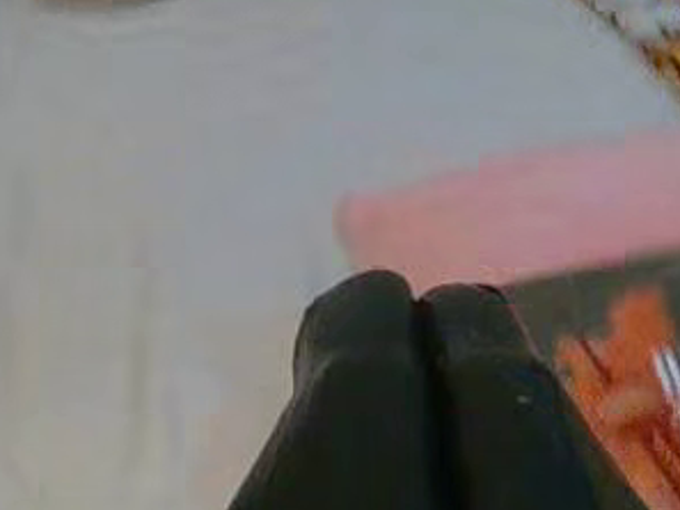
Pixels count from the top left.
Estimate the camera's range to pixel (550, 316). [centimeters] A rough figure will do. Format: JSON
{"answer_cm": 29}
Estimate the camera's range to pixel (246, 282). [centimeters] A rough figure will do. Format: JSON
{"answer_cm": 56}
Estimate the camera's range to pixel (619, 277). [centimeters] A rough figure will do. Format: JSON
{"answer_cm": 30}
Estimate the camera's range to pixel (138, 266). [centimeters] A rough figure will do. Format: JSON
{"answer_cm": 59}
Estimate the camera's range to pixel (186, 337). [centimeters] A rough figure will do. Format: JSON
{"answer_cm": 52}
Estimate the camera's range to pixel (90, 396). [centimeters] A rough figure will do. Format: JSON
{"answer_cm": 49}
